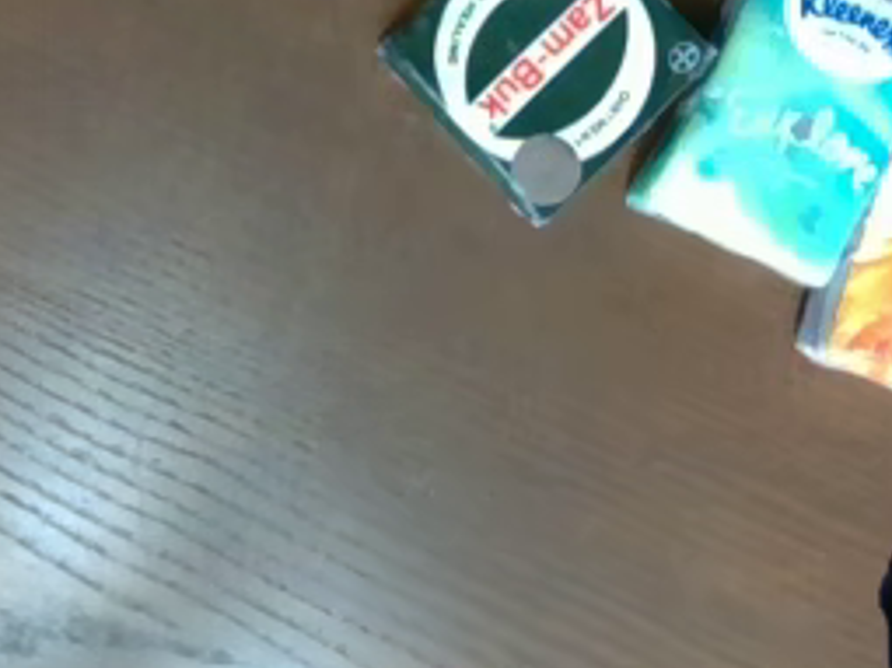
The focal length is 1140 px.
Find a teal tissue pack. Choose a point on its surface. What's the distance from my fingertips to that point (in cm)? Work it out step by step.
Where the fingertips would meet: pixel (318, 579), depth ≈ 9.5 cm
Teal tissue pack: pixel (760, 176), depth ≈ 28.0 cm
Ahead = object depth - fingertip depth = 28.0 - 9.5 = 18.5 cm
Right of the fingertips ≈ 10.7 cm
Down from the fingertips ≈ -3.4 cm
Distance = √(ahead² + right² + down²) = √(18.5² + 10.7² + (-3.4)²) = 21.6 cm
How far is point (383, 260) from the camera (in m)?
0.314
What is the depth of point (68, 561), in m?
0.320
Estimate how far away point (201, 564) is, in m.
0.320
